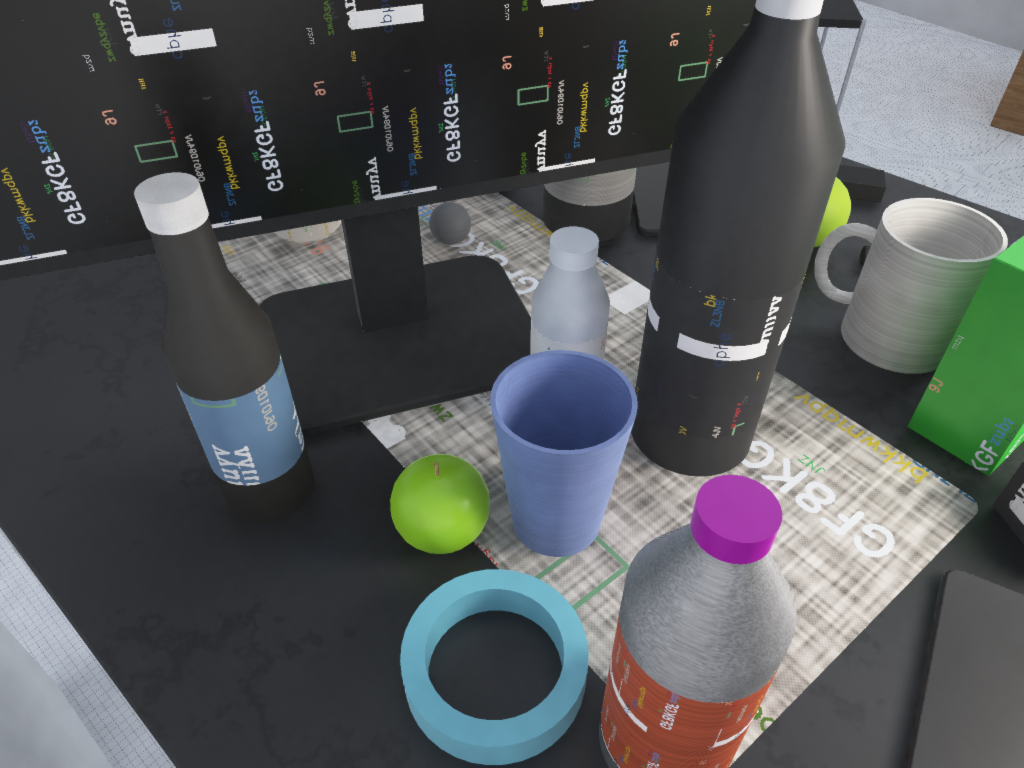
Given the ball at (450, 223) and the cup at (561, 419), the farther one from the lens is the ball.
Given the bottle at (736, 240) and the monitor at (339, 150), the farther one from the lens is the monitor.
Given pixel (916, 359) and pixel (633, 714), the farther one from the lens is pixel (916, 359).
